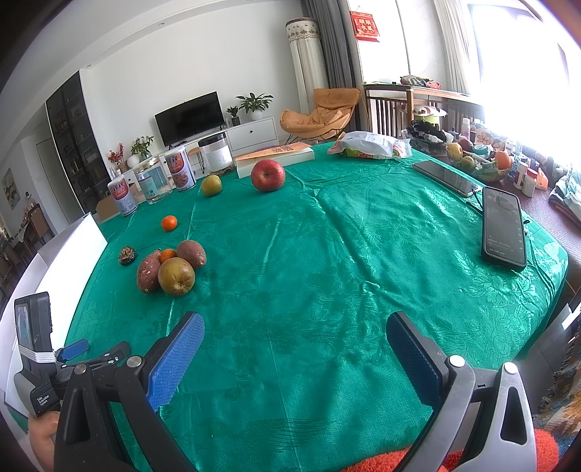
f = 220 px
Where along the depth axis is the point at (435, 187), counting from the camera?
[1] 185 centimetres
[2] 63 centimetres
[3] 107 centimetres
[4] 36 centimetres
4
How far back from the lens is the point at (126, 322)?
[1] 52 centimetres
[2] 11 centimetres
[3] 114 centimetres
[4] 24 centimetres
4
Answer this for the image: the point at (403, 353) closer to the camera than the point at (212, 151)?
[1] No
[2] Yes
2
